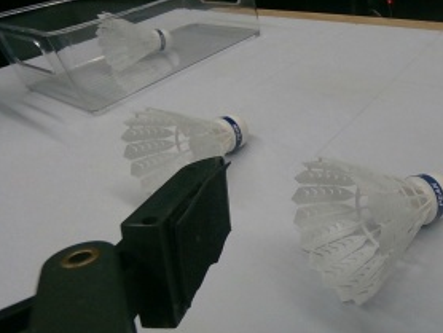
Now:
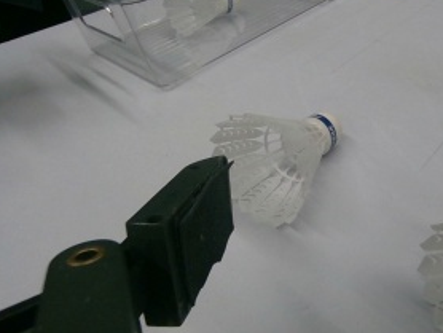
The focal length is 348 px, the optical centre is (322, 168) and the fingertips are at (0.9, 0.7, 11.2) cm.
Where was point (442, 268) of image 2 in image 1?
[315, 219]
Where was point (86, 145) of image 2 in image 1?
[12, 165]
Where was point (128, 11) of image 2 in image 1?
[56, 44]
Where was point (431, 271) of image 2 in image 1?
[306, 223]
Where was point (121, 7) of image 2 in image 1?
[50, 40]
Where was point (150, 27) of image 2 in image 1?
[86, 67]
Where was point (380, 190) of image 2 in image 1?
[278, 174]
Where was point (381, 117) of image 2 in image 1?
[288, 119]
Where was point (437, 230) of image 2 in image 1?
[302, 182]
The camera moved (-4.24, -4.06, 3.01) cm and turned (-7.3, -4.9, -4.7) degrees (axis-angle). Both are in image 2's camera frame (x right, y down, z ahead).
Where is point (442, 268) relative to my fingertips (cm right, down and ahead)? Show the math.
Same point in image 1: (315, 219)
Lens distortion: small
Without the rotation = (315, 219) rotated by (7.3, 4.9, 4.7) degrees = (342, 175)
Shift in x = 342 - 442 = -100 px
Pixels from centre = 342 - 322 = 20 px
Depth = (focal length * move right - pixels from centre * move ahead) / shift = (348 * (-4.24) - 20 * 3.01) / (-100) = (-1475.52 - 60.2) / (-100) = -1535.72 / (-100) = 15.4 cm
Right of the camera = (x - centre x) * depth / focal length = (442 - 322) * 15.4 / 348 = 5.3 cm
Down from the camera = (y - centre y) * depth / focal length = (268 - 168) * 15.4 / 348 = 4.4 cm
From the fingertips = (right, down, depth) - fingertips = (5.3, 4.4, 15.4) - (0.9, 0.7, 11.2) = (4.4, 3.7, 4.2) cm
Is that point where the fingertips would close? no
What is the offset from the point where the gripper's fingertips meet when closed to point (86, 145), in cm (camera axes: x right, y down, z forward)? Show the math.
Same point in image 1: (12, 165)
Lens distortion: small
Without the rotation = (12, 165) rotated by (7.3, 4.9, 4.7) degrees = (61, 99)
Shift in y = 99 - 145 = -46 px
Pixels from centre = 99 - 168 = -69 px
Depth = (focal length * move down - pixels from centre * move ahead) / shift = (348 * (-4.06) - (-69) * 3.01) / (-46) = (-1412.88 - (-207.69)) / (-46) = -1205.19 / (-46) = 26.2 cm
Right of the camera ≈ -18.0 cm
Down from the camera ≈ -1.7 cm
From the fingertips = (right, down, depth) - fingertips = (-18.0, -1.7, 26.2) - (0.9, 0.7, 11.2) = (-18.9, -2.4, 15.0) cm
Is that point where the fingertips would close? no
